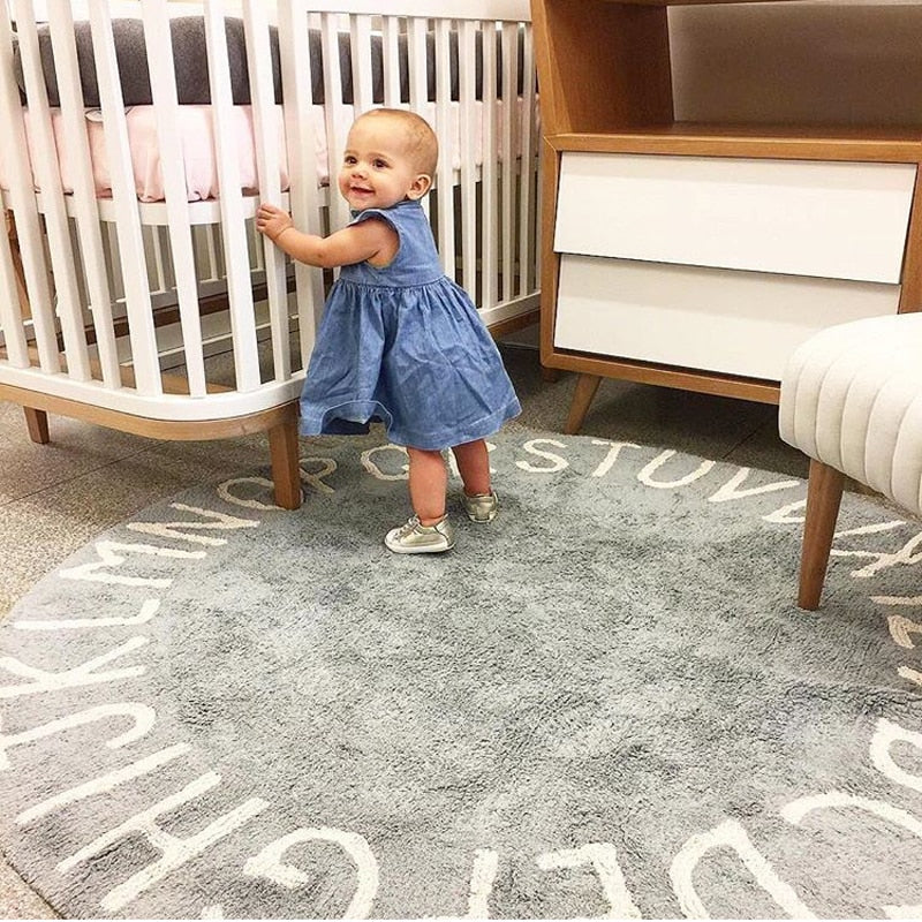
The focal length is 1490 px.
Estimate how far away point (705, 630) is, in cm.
229.9
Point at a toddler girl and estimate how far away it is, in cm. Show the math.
Location: (401, 330)
Edge pixels: (356, 119), (450, 548)
Apparent span = √((450 - 356)² + (548 - 119)²) = 439 px
Real span ≈ 74.5 cm
Distance from the camera = focal length · real span / apparent span = 1490 · 74.5 / 439 = 252.9 cm
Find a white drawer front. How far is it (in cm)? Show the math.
Location: (702, 312)
Edge pixels: (557, 310), (893, 312)
Apparent span = √((893 - 557)² + (312 - 310)²) = 336 px
Real span ≈ 64.3 cm
Distance from the camera = focal length · real span / apparent span = 1490 · 64.3 / 336 = 285.1 cm
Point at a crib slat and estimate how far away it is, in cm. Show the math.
Location: (488, 171)
Edge pixels: (488, 23), (488, 304)
Apparent span = 304 - 23 = 281 px
Real span ≈ 58.1 cm
Distance from the camera = focal length · real span / apparent span = 1490 · 58.1 / 281 = 308.1 cm
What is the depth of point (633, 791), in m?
1.980
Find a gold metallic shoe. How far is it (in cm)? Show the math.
Location: (421, 537)
Edge pixels: (384, 541), (453, 535)
Apparent span = √((453 - 384)² + (541 - 535)²) = 69 px
Real span ≈ 11.9 cm
Distance from the camera = focal length · real span / apparent span = 1490 · 11.9 / 69 = 257.0 cm
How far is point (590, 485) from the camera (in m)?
2.814
